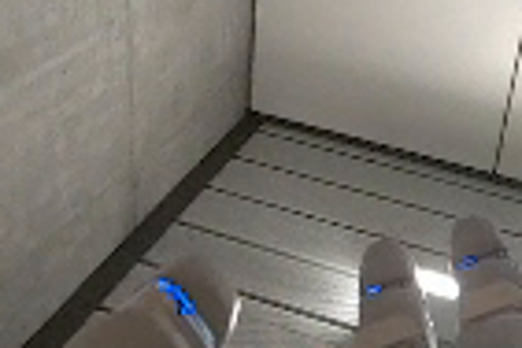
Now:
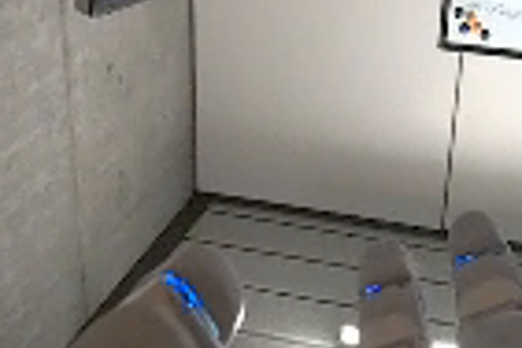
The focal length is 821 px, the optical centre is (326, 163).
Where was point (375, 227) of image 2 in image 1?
[426, 163]
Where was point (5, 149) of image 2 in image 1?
[63, 53]
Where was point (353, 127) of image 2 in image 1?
[412, 60]
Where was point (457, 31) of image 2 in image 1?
out of view
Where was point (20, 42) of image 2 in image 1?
out of view
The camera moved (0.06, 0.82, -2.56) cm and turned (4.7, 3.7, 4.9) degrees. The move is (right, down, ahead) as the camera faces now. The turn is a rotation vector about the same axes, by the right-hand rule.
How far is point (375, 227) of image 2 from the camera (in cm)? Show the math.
Same point in image 1: (426, 163)
Lens distortion: small
With the camera's turn undone = (426, 163) rotated by (-4.7, -3.7, -4.9) degrees = (375, 224)
Parallax in y = 224 - 227 = -3 px, too small to triangulate
Estimated depth ≈ 271.2 cm
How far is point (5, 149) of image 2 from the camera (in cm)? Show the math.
Same point in image 1: (63, 53)
Lens distortion: small, but non-square pixels can throw off triangulation
Estimated depth ≈ 177.6 cm
